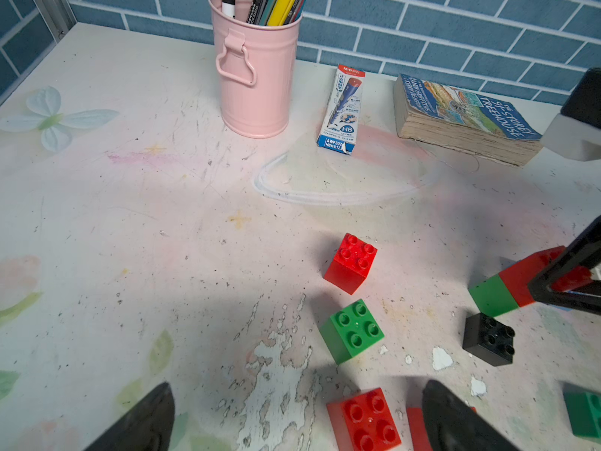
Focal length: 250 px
Sweeping your gaze from the left side of the picture, which of the small green brick @ <349, 331> or the green square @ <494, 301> would you notice earlier? Answer: the small green brick
Tap the green square on its left side, camera view. Does the green square end up farther or closer, relative to the small green brick @ <349, 331>? Answer: farther
